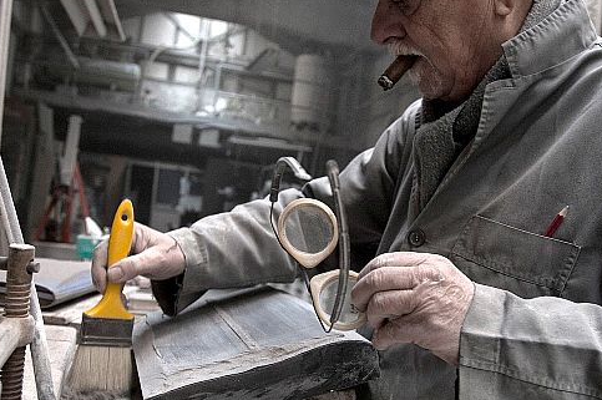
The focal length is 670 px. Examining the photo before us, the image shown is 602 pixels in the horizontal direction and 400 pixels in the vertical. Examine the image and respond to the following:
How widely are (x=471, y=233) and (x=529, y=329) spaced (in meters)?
0.30

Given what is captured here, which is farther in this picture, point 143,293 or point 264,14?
point 264,14

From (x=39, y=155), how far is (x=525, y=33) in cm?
812

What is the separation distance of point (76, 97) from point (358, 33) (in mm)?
6673

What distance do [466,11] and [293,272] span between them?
0.74 meters

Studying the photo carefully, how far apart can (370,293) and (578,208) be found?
0.40 metres

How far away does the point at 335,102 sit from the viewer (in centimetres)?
488

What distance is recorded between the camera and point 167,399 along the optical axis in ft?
3.19

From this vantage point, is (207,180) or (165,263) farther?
(207,180)

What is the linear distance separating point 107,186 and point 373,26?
1063 cm

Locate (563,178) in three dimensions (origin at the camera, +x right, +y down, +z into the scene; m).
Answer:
(0.44, -0.04, 1.09)

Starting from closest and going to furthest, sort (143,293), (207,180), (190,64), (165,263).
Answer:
1. (165,263)
2. (143,293)
3. (207,180)
4. (190,64)

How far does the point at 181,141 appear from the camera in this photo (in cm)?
960

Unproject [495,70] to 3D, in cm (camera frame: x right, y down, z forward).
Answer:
(35, -23, 119)

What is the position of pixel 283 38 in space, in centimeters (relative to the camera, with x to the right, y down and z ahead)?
(-11, -108, 455)

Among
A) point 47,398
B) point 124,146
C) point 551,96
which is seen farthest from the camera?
point 124,146

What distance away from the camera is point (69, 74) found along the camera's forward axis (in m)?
9.04

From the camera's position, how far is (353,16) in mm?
3249

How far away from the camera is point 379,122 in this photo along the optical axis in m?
2.80

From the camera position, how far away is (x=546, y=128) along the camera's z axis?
45.9 inches

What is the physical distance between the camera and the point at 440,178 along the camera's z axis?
126 centimetres

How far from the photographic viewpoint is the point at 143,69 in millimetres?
9543

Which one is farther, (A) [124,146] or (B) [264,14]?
(A) [124,146]
